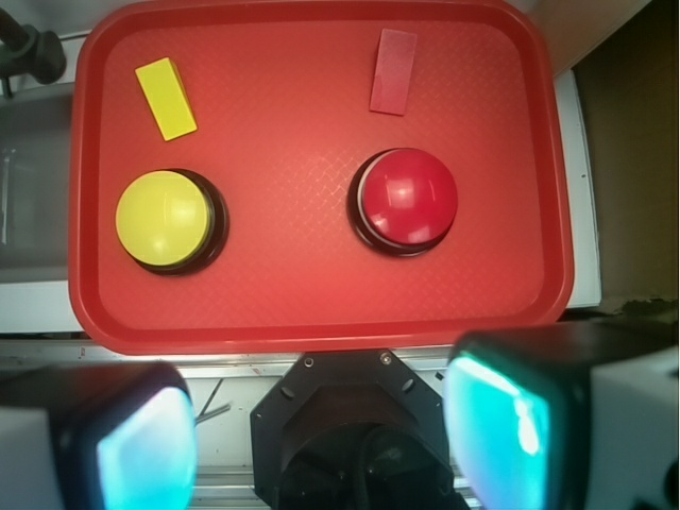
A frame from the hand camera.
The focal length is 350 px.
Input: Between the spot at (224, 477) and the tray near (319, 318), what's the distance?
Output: 0.163 metres
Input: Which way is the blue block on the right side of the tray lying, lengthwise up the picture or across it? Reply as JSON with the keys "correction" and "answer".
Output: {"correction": "The block on the right side of the tray is red, not blue.", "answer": "lengthwise up the picture, tilted slightly"}
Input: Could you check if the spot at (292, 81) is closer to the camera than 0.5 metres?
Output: yes
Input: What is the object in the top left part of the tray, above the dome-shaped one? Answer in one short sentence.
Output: It is a yellow rectangular block.
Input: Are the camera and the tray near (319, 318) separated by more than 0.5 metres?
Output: no
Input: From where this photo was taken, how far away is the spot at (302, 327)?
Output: 0.289 metres
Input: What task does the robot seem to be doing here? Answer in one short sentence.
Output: It seems to be set up to press buttons or move blocks on a tray, perhaps matching them by colour.
